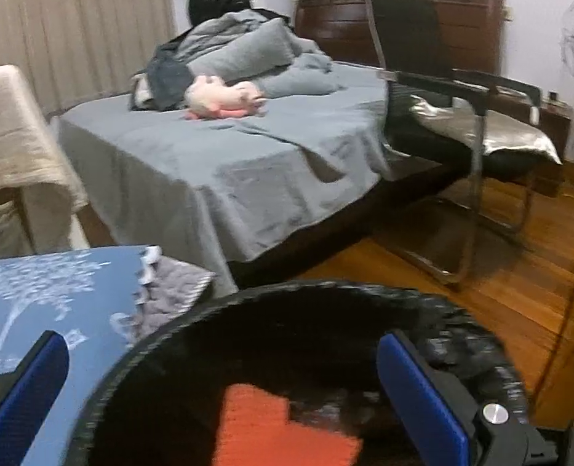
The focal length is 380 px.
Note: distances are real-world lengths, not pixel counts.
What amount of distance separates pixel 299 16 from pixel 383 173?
219.1 cm

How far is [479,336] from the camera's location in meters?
0.276

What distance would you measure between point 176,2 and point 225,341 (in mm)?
3068

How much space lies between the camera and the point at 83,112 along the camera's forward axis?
5.971ft

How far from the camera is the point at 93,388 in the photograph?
0.279m

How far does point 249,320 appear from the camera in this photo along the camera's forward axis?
35.9 cm

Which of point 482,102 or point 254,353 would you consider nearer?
point 254,353

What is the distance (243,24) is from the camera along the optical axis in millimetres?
1540

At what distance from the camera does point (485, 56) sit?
186.2 centimetres

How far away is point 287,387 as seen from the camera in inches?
14.88

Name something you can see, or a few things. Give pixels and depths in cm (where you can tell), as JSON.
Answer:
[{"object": "black-lined trash bin", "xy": [112, 418], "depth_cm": 24.4}, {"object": "black chair", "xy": [450, 99]}]

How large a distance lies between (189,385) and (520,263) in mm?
1347

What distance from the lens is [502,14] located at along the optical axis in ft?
5.613

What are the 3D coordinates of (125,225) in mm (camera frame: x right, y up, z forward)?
(-632, 28, 1391)

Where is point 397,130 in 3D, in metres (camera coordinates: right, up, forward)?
(0.383, 0.341, 1.212)

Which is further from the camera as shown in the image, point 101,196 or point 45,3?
point 45,3

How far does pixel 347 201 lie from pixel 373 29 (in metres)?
0.584
